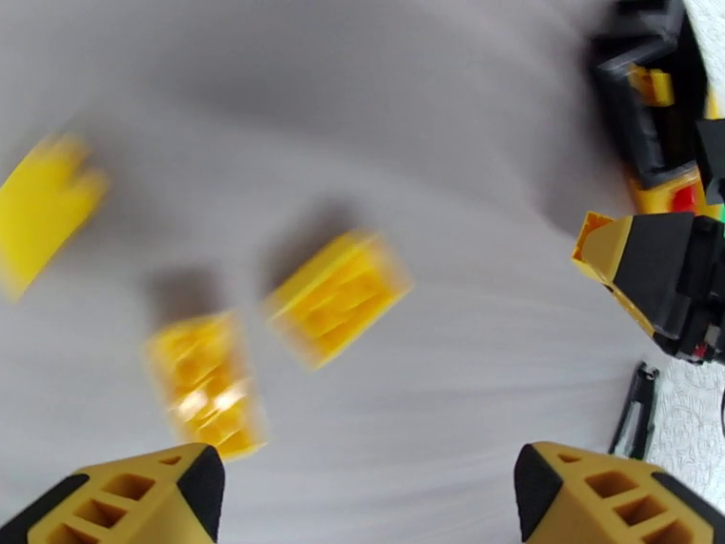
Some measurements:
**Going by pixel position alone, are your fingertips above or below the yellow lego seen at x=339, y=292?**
below

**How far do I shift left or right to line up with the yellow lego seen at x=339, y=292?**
left by 0.8 cm

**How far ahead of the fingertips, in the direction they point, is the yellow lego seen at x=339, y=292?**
roughly 8.2 cm

